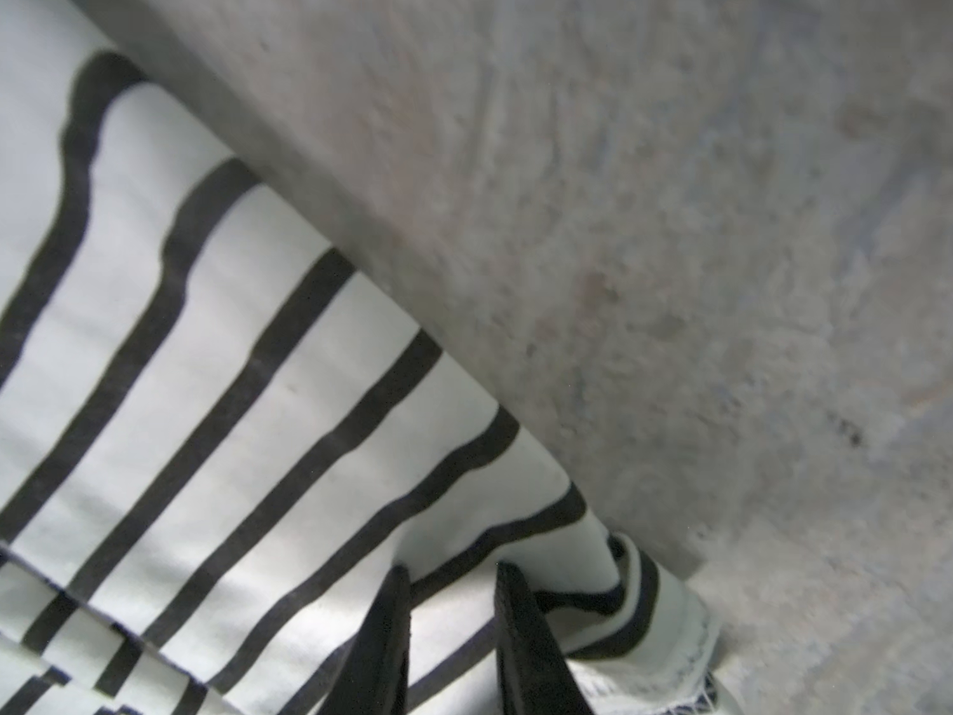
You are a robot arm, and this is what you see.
To grasp the cloth near (154, 400), the jaws have to slide left.
In the gripper's frame, the cloth near (154, 400)'s up/down displacement from the approach line is 44 mm up.
Looking through the camera, the cloth near (154, 400) is about 78 mm away.
